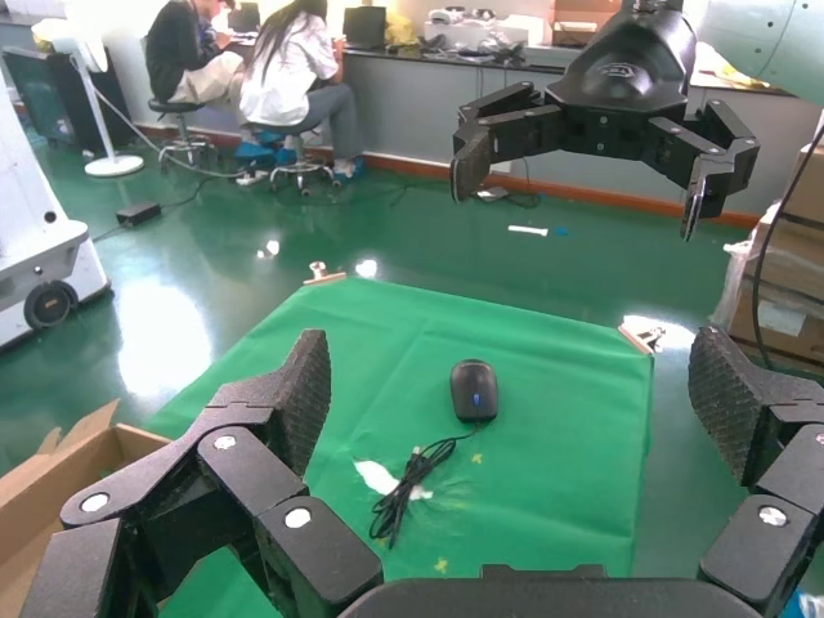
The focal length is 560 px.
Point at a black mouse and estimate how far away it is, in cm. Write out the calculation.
Position in the image: (473, 379)
Edges: (474, 359), (474, 421)
Size in pixels = 421 - 359 = 62 px
True size: about 8.1 cm
Depth = focal length * true size / size in pixels = 560 * 8.1 / 62 = 73.2 cm
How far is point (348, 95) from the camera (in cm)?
297.6
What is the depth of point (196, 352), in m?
1.873
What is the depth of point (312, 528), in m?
0.083
